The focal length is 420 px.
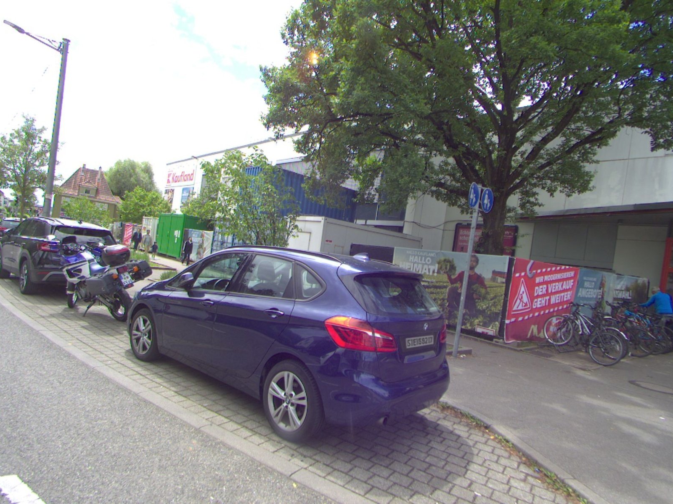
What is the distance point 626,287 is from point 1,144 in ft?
83.5

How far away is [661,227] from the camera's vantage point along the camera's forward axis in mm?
18198

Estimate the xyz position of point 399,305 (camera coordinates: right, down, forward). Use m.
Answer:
(0.59, 0.49, 3.93)

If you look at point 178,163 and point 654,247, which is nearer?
point 654,247

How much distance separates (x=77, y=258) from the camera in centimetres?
724

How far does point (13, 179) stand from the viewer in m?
18.6

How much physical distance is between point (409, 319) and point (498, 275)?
7356mm

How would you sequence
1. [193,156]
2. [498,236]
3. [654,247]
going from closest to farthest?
[498,236]
[654,247]
[193,156]

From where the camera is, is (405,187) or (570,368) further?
(405,187)

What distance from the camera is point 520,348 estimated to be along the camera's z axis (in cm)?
970

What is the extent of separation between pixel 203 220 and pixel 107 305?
69.8 ft

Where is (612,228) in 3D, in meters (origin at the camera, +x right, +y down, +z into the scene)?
(12.68, -1.01, 19.56)

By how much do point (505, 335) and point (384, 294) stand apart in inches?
245

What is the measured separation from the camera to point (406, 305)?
4084 mm

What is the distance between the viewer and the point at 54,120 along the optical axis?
1680cm

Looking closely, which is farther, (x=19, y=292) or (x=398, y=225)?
(x=398, y=225)

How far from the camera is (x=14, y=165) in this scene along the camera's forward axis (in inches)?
694

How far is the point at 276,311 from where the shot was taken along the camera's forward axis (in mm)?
3694

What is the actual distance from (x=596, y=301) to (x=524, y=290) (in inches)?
181

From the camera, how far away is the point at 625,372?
27.8 ft

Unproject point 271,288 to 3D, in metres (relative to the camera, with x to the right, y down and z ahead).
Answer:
(-0.69, 0.37, 4.39)

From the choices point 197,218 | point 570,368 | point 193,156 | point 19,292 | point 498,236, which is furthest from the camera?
point 193,156

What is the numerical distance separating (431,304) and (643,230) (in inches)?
754
